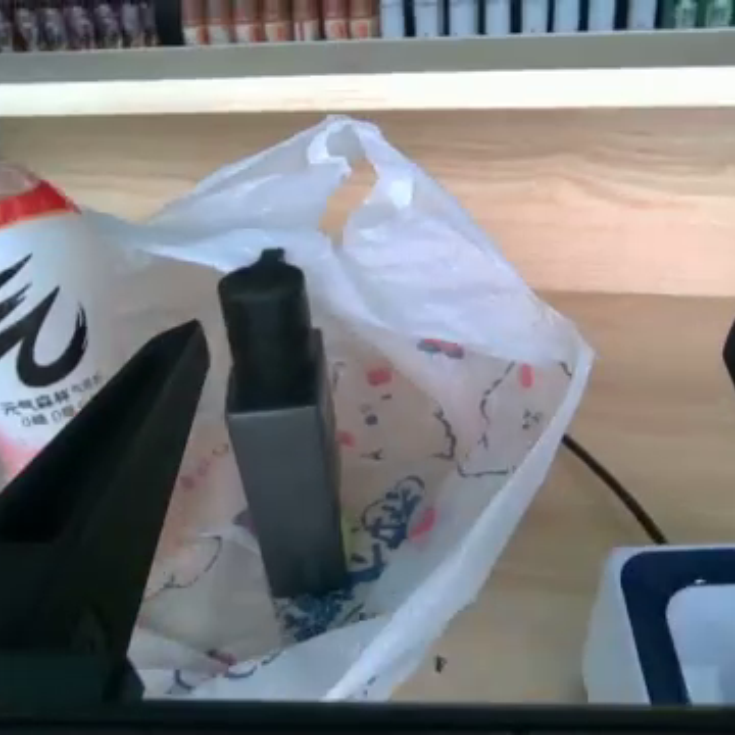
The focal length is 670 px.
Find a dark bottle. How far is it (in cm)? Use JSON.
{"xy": [276, 395], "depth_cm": 23.5}
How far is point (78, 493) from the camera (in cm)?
8.3
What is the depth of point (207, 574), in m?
0.31
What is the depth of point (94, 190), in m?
0.54
